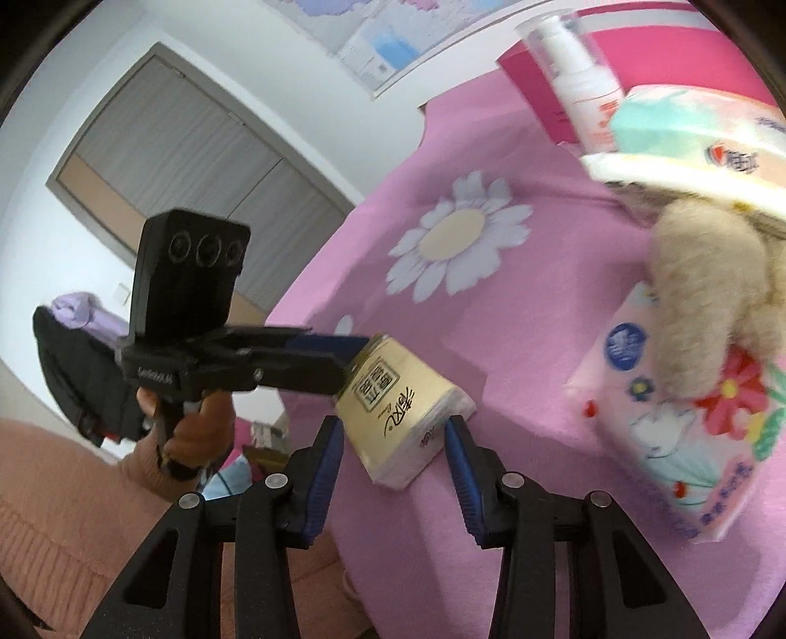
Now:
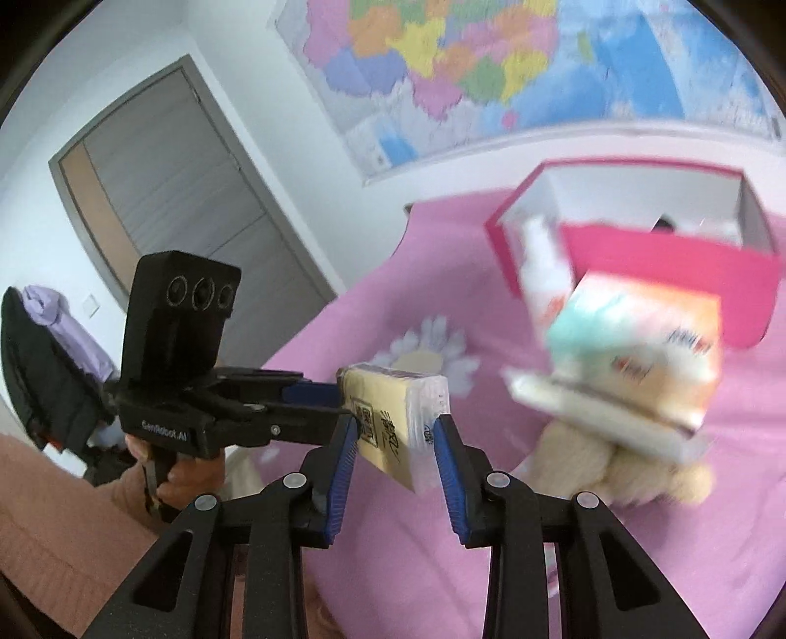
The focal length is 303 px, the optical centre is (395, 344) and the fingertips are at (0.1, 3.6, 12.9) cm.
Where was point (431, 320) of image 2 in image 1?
[463, 179]
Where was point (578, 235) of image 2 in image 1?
[615, 44]
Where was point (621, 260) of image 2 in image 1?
[670, 69]
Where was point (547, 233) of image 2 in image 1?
[572, 31]
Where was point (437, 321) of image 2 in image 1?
[471, 177]
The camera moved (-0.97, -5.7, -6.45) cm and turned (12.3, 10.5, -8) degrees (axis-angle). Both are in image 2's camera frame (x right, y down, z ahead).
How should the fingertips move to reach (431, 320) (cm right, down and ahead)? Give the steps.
In image 1: (463, 179)
Lens distortion: too large to triangulate
Depth ≈ 32.9 cm
Right of the camera = (x − centre x) × depth ÷ focal length = (431 − 395) × 32.9 ÷ 303 = 3.9 cm
Down from the camera = (y − centre y) × depth ÷ focal length = (320 − 344) × 32.9 ÷ 303 = -2.6 cm
From the fingertips = (right, down, depth) − fingertips = (3.9, -2.6, 32.9) − (0.1, 3.6, 12.9) = (3.8, -6.2, 20.0) cm
Is that point where the fingertips would close? no
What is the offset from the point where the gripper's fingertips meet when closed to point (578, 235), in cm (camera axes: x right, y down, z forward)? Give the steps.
In image 1: (615, 44)
Lens distortion: too large to triangulate
Depth ≈ 19.1 cm
Right of the camera ≈ 14.1 cm
Down from the camera ≈ -8.4 cm
From the fingertips = (right, down, depth) − fingertips = (14.1, -8.4, 19.1) − (0.1, 3.6, 12.9) = (14.0, -12.0, 6.2) cm
Is that point where the fingertips would close? no
